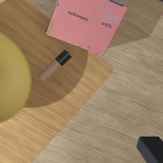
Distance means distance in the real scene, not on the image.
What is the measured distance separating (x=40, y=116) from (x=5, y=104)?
79 mm

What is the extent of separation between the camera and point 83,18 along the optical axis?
33.9 centimetres

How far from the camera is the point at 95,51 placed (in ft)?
1.185

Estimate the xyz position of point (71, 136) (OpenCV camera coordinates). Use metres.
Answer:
(-0.022, 0.116, 0.456)

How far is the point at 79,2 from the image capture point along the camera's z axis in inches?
12.96

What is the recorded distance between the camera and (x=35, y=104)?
0.413 metres

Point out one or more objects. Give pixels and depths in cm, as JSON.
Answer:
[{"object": "box", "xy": [85, 18], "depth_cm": 33.9}, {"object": "battery", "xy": [54, 65], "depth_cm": 37.5}]

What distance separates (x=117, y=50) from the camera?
0.408 meters

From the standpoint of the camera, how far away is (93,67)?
411 mm

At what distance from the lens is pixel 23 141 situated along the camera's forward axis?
438 millimetres

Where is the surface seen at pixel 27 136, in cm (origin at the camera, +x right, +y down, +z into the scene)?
(-11.2, 11.5, 43.5)

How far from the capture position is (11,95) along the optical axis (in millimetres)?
379
